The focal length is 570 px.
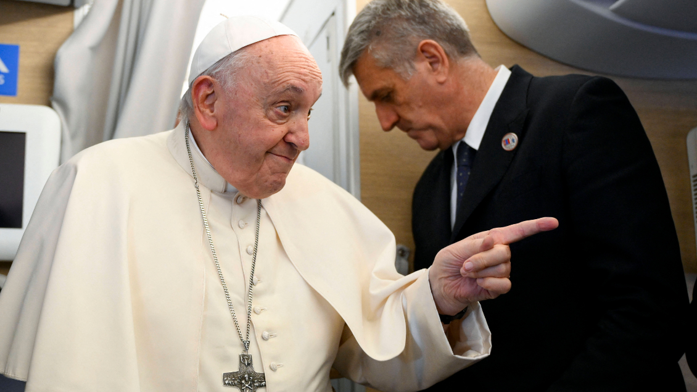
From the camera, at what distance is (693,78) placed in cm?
293

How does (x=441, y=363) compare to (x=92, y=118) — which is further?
(x=92, y=118)

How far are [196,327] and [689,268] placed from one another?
2.42 m

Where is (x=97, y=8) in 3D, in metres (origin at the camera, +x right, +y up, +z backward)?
(-1.03, 0.77, -2.33)

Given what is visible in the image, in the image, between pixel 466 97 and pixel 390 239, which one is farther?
pixel 466 97

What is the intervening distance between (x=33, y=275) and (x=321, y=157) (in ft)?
6.05

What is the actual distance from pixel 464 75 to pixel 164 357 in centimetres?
155

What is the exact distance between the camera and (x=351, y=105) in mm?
2662

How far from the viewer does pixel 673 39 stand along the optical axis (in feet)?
8.36

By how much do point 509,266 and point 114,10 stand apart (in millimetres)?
1939

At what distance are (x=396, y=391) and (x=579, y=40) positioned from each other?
1865mm

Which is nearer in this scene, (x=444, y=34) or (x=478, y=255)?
(x=478, y=255)

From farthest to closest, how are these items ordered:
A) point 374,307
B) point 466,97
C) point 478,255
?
point 466,97, point 374,307, point 478,255

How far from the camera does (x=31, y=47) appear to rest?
236cm

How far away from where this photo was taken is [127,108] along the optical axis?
7.34 feet

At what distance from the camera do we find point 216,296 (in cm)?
154

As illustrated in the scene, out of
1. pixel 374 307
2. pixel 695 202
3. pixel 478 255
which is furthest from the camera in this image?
pixel 695 202

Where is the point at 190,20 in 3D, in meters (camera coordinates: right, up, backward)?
(-0.68, 0.75, -2.43)

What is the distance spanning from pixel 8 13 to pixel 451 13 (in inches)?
73.0

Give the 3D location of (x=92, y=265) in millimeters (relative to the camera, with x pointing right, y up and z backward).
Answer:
(-612, -166, -1354)

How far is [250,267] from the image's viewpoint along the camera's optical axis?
1618mm

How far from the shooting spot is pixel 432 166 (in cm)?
254

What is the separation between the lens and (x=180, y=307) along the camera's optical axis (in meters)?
1.44
